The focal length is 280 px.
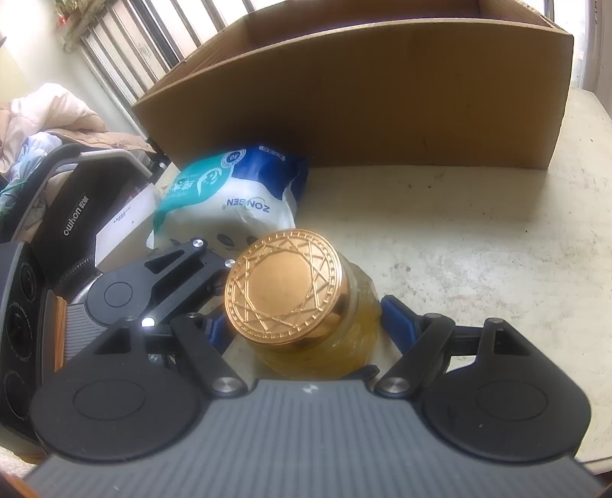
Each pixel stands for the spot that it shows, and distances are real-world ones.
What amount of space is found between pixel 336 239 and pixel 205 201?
0.100m

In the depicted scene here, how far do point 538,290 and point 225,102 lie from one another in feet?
0.910

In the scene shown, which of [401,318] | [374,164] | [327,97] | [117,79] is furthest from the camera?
[117,79]

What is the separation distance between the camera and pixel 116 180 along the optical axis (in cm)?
54.5

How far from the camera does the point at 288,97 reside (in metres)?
0.203

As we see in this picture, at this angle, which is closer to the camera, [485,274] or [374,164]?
[485,274]

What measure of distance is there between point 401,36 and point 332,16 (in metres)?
0.315

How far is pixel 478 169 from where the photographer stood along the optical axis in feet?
0.660

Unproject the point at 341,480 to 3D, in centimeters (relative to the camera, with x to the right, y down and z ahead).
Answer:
(0.5, 3.9, 3.3)

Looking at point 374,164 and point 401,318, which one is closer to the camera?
point 401,318

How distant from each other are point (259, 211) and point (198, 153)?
157 mm

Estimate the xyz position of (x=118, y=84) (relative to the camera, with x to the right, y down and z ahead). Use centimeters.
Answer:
(-105.4, -84.1, 115.3)

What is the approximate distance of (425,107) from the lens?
17.6 centimetres

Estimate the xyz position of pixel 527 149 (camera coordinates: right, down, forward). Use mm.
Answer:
(171, -68, 169)

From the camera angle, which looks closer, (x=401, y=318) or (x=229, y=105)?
(x=401, y=318)

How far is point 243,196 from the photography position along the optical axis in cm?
18.2

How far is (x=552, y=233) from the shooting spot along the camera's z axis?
0.493ft

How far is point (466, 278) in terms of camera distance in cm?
16.3

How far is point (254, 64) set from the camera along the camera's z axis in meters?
0.182

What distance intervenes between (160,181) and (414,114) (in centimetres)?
35.4

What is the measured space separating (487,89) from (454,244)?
0.111 meters

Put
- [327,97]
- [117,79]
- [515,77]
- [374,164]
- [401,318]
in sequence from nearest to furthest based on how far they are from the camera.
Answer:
1. [401,318]
2. [515,77]
3. [327,97]
4. [374,164]
5. [117,79]

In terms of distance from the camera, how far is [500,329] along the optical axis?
75 millimetres
